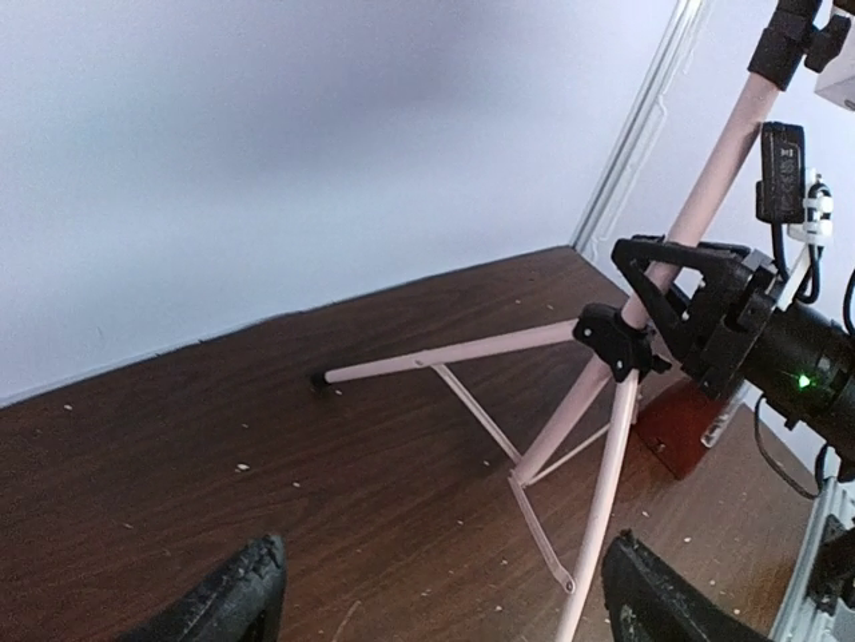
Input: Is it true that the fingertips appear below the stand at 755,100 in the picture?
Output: yes
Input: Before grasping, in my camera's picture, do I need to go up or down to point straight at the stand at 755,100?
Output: up
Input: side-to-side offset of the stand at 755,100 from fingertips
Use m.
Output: right 0.158 m
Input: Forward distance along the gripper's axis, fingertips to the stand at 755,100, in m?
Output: 0.143 m
